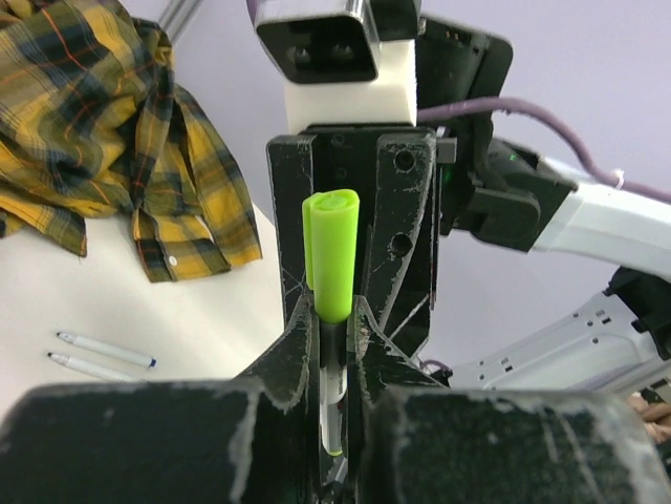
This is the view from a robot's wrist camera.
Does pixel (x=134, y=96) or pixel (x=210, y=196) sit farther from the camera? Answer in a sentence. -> It's pixel (x=210, y=196).
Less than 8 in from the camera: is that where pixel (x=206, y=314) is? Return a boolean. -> false
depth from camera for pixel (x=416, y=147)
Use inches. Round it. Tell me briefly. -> Close to 6 in.
